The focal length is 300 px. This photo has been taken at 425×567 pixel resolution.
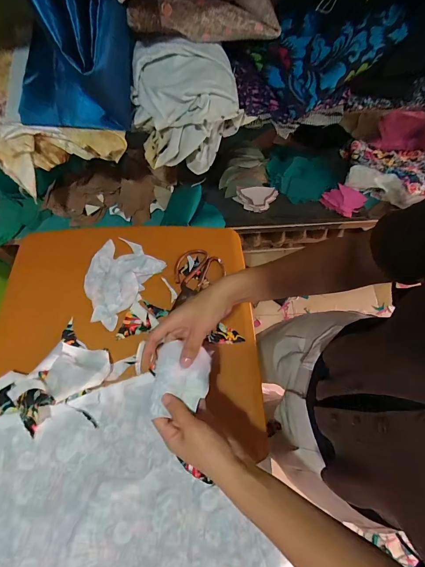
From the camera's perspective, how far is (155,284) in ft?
1.977

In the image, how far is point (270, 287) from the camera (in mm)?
413

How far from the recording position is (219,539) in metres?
0.450

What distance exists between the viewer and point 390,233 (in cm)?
33.8

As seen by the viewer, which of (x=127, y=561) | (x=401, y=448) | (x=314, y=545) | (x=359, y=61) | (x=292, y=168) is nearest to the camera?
(x=401, y=448)

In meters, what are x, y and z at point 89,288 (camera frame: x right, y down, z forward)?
(-0.247, 0.009, 0.605)

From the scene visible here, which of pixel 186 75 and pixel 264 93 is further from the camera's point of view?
pixel 264 93

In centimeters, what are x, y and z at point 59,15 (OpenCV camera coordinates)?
(-21.2, -37.3, 40.9)

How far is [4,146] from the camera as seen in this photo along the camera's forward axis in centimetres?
51.7

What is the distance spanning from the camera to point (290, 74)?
0.506 metres

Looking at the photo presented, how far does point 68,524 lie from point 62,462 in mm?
83

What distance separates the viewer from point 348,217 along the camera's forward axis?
781 mm

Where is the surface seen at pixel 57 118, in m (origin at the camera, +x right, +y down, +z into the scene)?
(-0.258, -0.274, 0.494)

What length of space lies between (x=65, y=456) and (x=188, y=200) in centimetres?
59.2

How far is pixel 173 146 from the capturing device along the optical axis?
21.71 inches

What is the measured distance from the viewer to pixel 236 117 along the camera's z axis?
534 millimetres

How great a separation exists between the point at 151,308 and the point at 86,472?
0.281m

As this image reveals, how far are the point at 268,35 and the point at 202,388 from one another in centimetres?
57.9

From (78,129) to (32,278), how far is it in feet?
1.199

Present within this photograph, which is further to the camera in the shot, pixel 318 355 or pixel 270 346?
pixel 270 346

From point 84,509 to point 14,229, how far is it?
63.5 centimetres

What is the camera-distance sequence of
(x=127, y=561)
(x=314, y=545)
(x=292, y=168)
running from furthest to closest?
(x=292, y=168) > (x=127, y=561) > (x=314, y=545)

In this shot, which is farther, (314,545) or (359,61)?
(359,61)
